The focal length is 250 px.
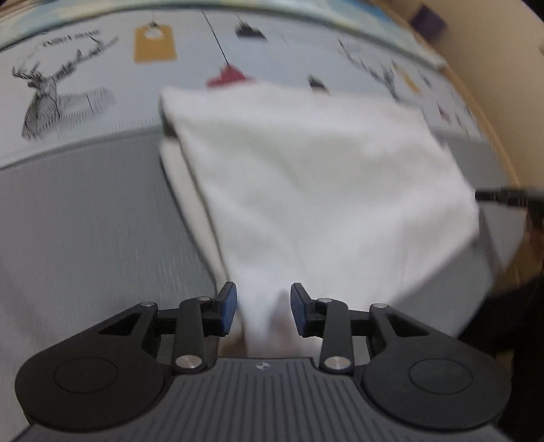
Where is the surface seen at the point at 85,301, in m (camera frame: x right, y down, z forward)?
(-0.137, 0.055, 0.152)

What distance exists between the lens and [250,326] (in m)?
0.160

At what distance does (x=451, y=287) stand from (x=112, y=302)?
0.403m

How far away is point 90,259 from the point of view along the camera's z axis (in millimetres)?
163

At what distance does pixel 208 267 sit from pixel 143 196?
8.1 cm

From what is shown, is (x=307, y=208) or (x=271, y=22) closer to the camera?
(x=307, y=208)

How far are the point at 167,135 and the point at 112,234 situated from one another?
0.109m

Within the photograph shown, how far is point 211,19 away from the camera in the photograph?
1.066 ft

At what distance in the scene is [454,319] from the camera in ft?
0.891

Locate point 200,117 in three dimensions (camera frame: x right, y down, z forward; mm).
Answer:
(-58, -99, 205)

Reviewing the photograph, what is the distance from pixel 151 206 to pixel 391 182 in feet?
0.839

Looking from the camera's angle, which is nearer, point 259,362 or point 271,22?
point 259,362

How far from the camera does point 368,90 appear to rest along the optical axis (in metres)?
0.382

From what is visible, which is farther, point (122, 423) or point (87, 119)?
point (87, 119)

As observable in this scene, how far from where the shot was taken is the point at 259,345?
0.157m

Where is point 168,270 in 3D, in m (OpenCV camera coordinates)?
(-0.075, 0.032, 0.183)

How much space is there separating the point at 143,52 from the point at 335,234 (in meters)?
0.332

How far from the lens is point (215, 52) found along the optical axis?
0.290 metres

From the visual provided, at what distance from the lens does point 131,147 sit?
205 millimetres

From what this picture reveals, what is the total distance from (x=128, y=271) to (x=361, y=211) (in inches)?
8.50

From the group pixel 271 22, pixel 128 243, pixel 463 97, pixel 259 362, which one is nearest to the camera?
pixel 259 362

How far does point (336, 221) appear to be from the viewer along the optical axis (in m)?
0.225

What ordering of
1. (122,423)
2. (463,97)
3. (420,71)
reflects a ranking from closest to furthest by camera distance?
(122,423)
(420,71)
(463,97)
